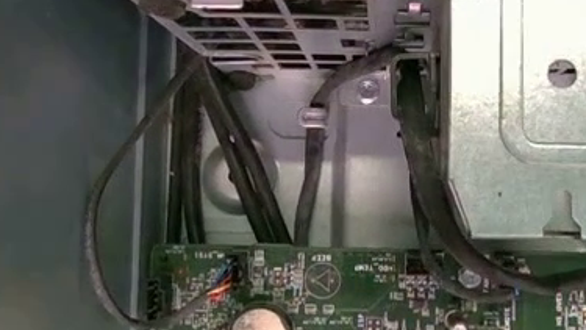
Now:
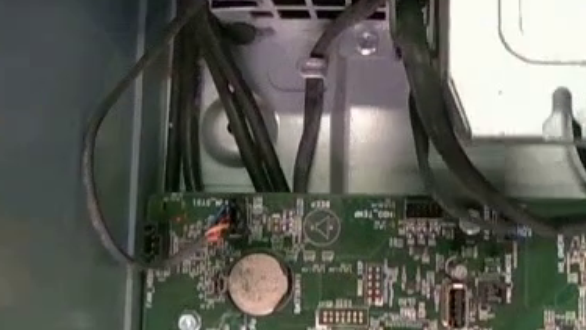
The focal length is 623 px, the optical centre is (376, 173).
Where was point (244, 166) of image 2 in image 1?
[245, 214]
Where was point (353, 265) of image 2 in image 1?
[354, 317]
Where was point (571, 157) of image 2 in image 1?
hidden
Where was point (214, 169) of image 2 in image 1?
[216, 217]
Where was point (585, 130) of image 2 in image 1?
[585, 232]
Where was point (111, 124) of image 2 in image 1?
[113, 186]
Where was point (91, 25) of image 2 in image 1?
[91, 93]
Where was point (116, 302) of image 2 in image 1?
out of view
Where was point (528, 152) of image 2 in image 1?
hidden
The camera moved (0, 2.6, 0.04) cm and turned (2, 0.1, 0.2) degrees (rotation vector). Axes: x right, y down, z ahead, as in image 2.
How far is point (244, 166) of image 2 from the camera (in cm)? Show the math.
Match in image 1: (245, 214)
Lens distortion: small
With the camera's turn undone = (245, 214) rotated by (-2, -0.1, -0.2) degrees = (244, 236)
Parallax in y = 236 - 166 = 70 px
Pixels from centre = 236 - 173 = 63 px
Depth = (focal length · move down - pixels from centre · move ahead) / parallax = (623 · 2.6 - 63 · 0.04) / 70 = (1619.8 - 2.52) / 70 = 1617.28 / 70 = 23.1 cm
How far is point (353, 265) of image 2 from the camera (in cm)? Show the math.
Match in image 1: (354, 317)
Lens distortion: small
With the camera's turn undone = (354, 317) rotated by (-2, -0.1, -0.2) degrees = (353, 340)
Parallax in y = 340 - 265 = 75 px
Pixels from centre = 340 - 173 = 167 px
Depth = (focal length · move down - pixels from centre · move ahead) / parallax = (623 · 2.6 - 167 · 0.04) / 75 = (1619.8 - 6.68) / 75 = 1613.12 / 75 = 21.5 cm
